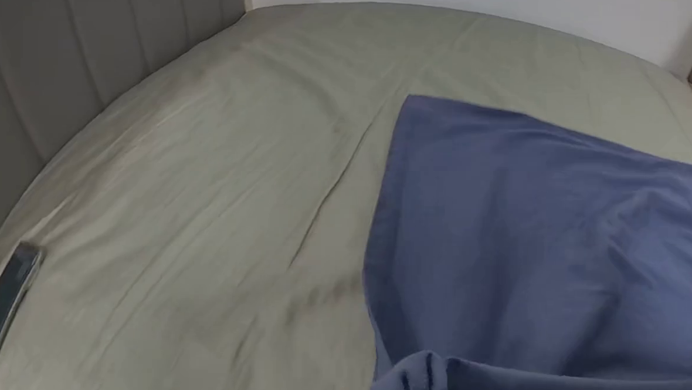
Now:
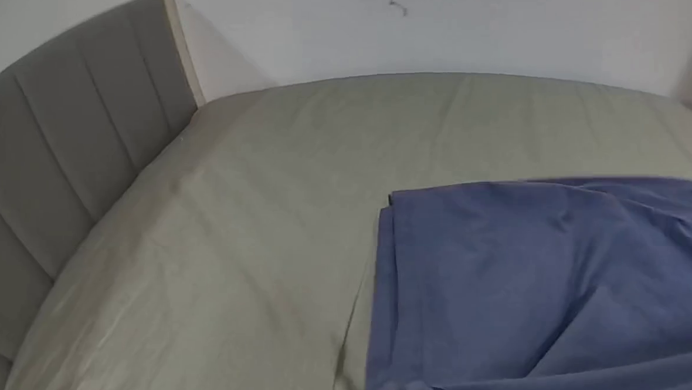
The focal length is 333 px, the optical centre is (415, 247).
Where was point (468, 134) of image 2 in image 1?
[480, 43]
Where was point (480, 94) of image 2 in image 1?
[493, 26]
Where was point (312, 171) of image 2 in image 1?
[357, 44]
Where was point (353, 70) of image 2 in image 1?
out of view
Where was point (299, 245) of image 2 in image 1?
[347, 74]
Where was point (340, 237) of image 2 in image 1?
[379, 73]
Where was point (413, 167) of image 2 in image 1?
[436, 51]
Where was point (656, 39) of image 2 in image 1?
[652, 14]
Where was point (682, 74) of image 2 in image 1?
[674, 49]
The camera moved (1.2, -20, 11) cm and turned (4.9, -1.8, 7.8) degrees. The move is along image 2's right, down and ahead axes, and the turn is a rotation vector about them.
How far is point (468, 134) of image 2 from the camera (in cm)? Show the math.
Same point in image 1: (480, 43)
Lens distortion: too large to triangulate
Depth by eye ≈ 51.6 cm
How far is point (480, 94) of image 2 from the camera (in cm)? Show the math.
Same point in image 1: (493, 26)
Lens distortion: too large to triangulate
Depth by eye ≈ 63.6 cm
